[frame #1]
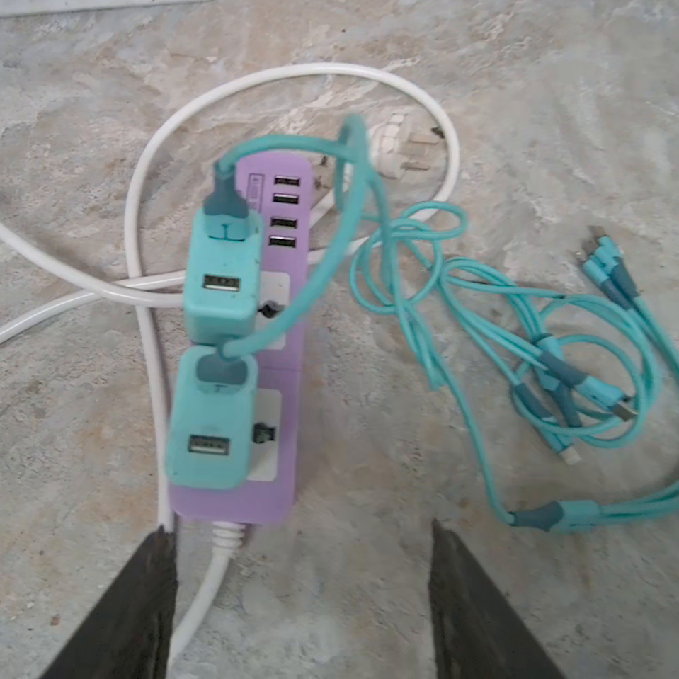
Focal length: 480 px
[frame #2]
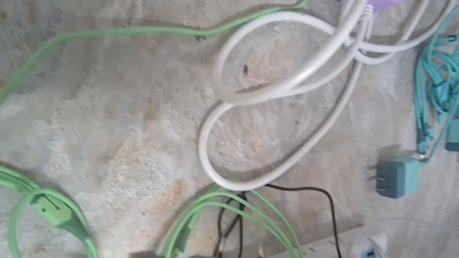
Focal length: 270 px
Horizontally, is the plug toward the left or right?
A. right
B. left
A
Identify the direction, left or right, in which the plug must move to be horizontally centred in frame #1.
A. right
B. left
A
